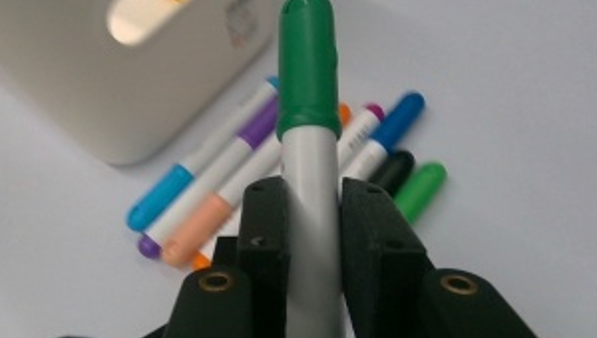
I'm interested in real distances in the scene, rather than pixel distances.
[request] Length of the straight line joining point (371, 52) and point (554, 289)?
[reply] 18.5 centimetres
[request] From the camera's point of view, which is nearer: point (265, 132) or point (371, 52)?
[reply] point (265, 132)
[request] Point (259, 98) to point (560, 118), how far?
[reply] 18.3 centimetres
[request] How distant is point (568, 30) from point (265, 132)?
[reply] 21.6 centimetres
